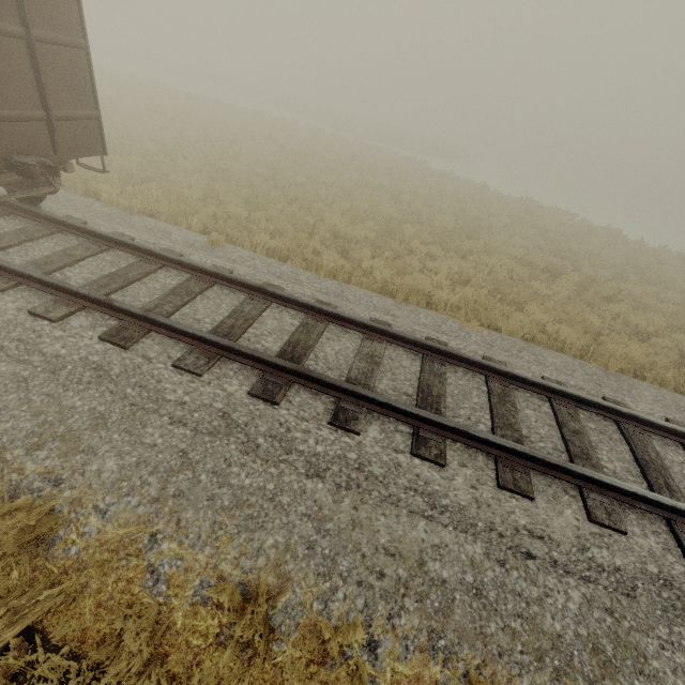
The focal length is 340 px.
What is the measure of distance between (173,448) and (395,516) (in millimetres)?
2314

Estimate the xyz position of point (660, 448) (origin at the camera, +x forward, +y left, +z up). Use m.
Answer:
(4.88, -4.54, -1.52)

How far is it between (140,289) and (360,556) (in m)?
4.69

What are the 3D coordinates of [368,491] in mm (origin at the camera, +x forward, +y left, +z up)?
(3510, -269, -1530)

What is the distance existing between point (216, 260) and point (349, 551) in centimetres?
539

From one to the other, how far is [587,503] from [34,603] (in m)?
5.21

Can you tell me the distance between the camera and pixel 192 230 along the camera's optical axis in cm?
800

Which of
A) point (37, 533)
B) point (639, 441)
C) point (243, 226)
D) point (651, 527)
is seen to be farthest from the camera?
point (243, 226)

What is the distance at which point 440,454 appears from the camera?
387 centimetres

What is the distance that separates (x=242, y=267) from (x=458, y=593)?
5947 mm

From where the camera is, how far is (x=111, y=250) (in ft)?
19.2

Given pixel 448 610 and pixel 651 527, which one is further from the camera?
pixel 651 527

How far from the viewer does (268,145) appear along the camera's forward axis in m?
18.0

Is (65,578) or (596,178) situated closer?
(65,578)

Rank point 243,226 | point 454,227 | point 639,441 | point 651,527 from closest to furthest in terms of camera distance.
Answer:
point 651,527 → point 639,441 → point 243,226 → point 454,227

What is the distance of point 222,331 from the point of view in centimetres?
472

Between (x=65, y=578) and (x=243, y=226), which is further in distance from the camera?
(x=243, y=226)

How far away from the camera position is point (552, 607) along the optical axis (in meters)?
3.05

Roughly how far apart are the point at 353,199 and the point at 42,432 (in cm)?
1101

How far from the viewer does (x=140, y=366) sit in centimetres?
400

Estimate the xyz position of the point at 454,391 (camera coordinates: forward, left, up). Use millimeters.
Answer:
(4895, -1598, -696)

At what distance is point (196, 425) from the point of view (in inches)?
145
